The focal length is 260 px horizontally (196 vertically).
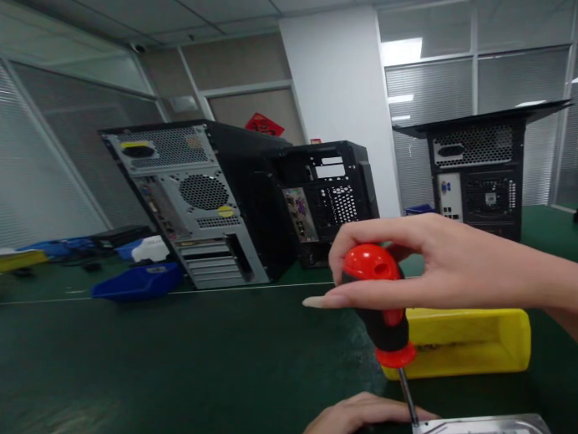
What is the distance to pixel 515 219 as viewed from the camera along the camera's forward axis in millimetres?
386

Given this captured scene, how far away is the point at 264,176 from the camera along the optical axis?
60.4cm

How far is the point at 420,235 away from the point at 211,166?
1.644 ft

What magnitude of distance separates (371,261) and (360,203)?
17.14 inches

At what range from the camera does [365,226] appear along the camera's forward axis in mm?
131

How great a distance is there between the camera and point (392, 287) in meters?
0.103

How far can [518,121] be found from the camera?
35.1 cm

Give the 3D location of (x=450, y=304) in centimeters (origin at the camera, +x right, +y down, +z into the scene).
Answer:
(6.7, 5.0, 9.4)

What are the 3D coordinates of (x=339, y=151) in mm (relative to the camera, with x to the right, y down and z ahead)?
(96, -168, 516)

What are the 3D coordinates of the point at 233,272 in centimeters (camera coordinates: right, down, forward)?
(-11.0, 16.1, 63.4)

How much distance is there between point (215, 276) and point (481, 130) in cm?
66.6

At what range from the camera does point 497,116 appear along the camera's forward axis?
36.2 centimetres

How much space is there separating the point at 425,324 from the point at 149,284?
600mm

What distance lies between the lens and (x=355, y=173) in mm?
513

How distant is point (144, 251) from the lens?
42.91 inches

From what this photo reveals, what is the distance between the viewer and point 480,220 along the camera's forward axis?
0.432 meters
